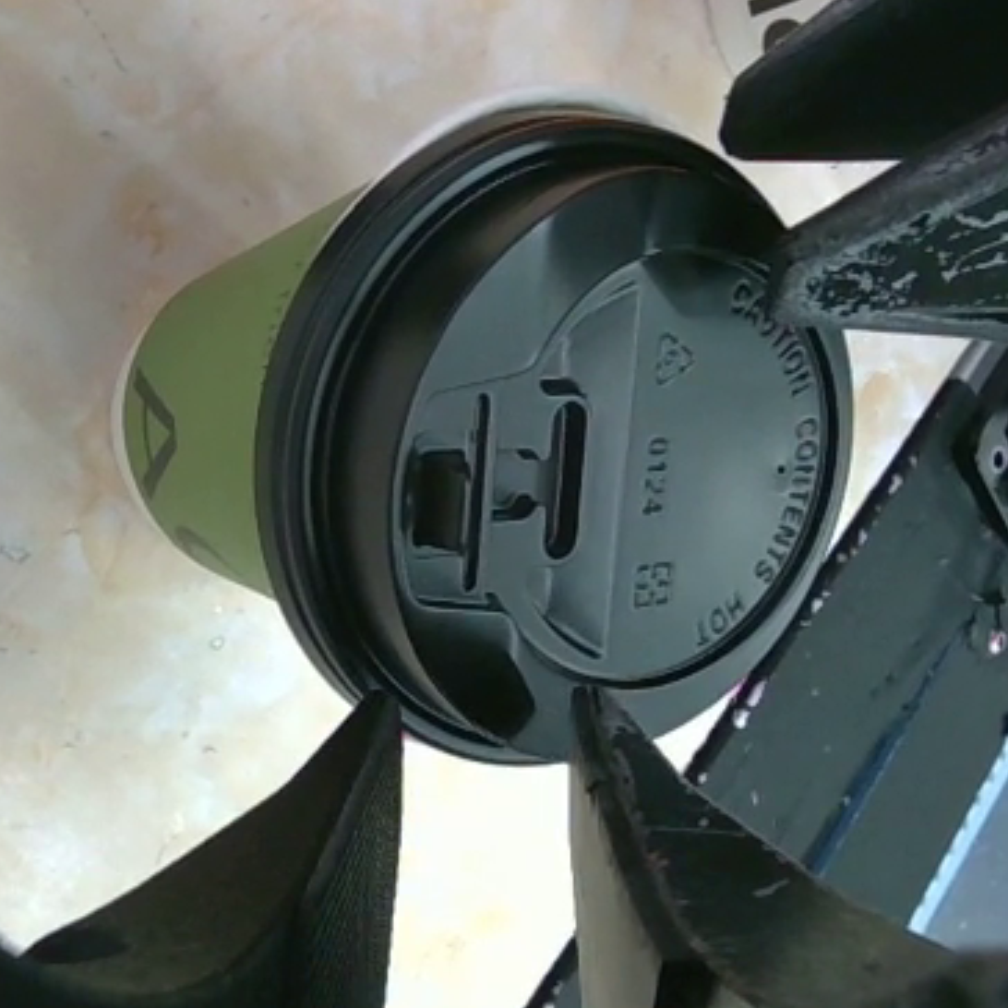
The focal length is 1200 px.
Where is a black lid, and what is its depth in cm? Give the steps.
Location: (558, 430)
Opposite edges: (450, 749), (656, 131)
Span in pixels = √((656 − 450)² + (749 − 131)²) = 651 px
True span ≈ 8.3 cm
Distance = focal length × true span / span in pixels = 1200 × 8.3 / 651 = 15.3 cm
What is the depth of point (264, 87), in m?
0.253
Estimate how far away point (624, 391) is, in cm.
15.2
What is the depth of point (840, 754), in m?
0.383
